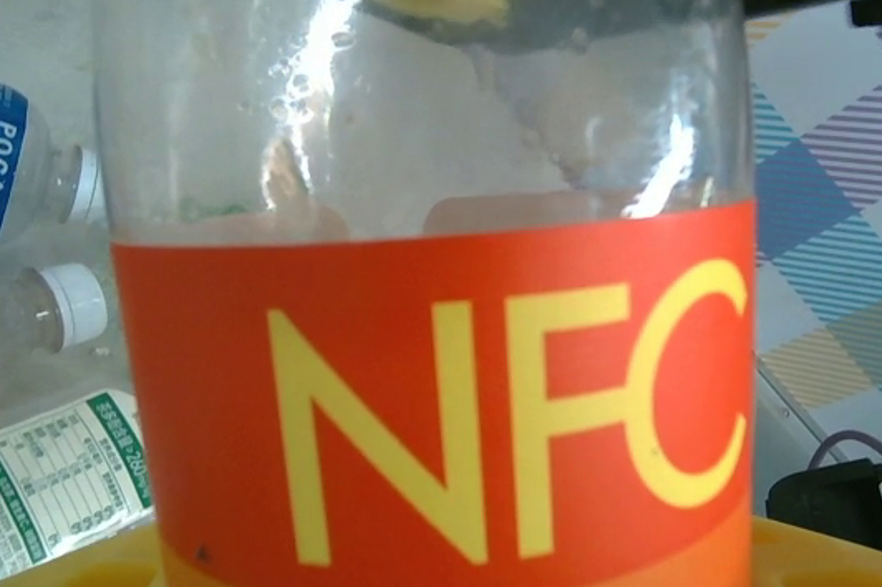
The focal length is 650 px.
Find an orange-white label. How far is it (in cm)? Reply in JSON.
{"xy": [450, 460], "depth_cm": 4.8}
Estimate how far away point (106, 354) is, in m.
0.273
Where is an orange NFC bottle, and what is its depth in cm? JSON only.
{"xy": [426, 130], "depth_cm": 5.4}
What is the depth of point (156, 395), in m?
0.055
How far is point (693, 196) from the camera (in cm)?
5.7
